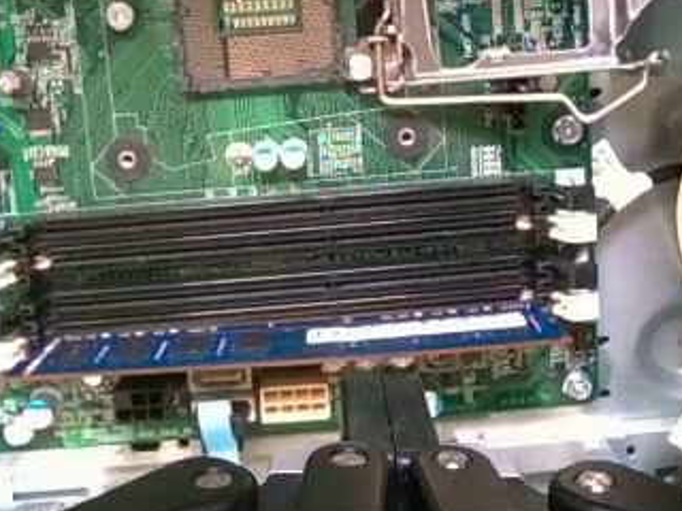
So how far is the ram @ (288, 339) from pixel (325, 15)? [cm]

The ram @ (288, 339) and pixel (325, 15) are 8.3 cm apart.

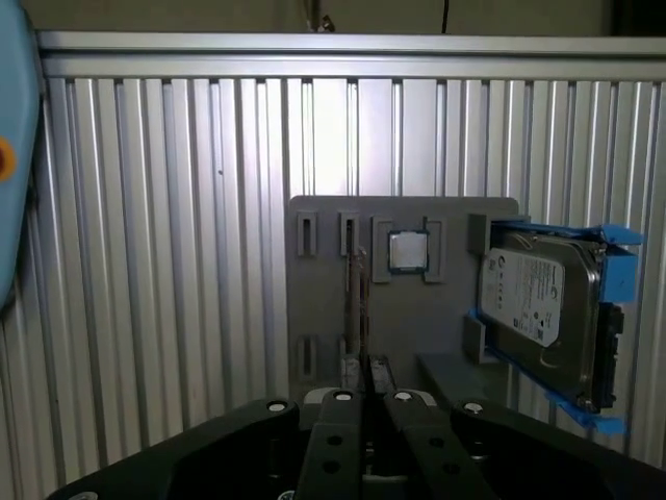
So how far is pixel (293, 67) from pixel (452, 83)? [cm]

Pixel (293, 67) and pixel (452, 83) are 13.7 cm apart.

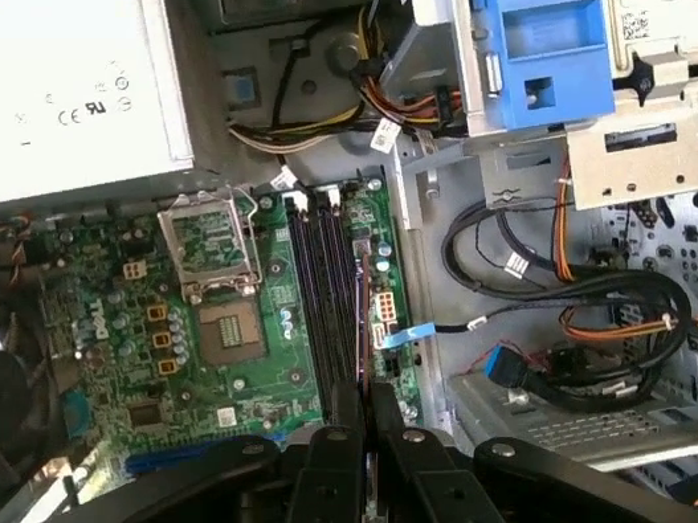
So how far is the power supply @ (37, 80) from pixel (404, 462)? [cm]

The power supply @ (37, 80) and pixel (404, 462) are 18.8 cm apart.

